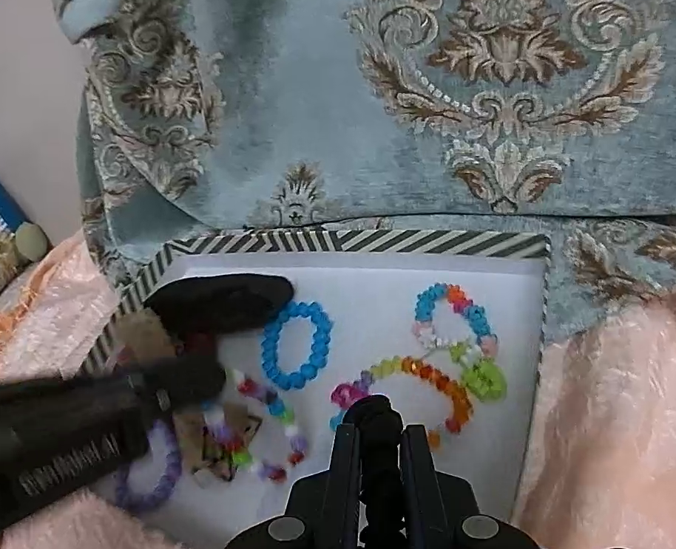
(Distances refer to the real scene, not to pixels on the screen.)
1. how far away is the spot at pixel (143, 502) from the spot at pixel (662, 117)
414 millimeters
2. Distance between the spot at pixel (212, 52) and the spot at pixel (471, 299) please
273 millimeters
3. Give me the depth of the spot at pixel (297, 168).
369 millimeters
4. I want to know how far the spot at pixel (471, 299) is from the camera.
277 millimeters
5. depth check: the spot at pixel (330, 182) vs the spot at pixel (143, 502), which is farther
the spot at pixel (330, 182)
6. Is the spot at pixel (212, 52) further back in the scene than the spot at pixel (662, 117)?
yes
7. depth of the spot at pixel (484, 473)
199 millimeters
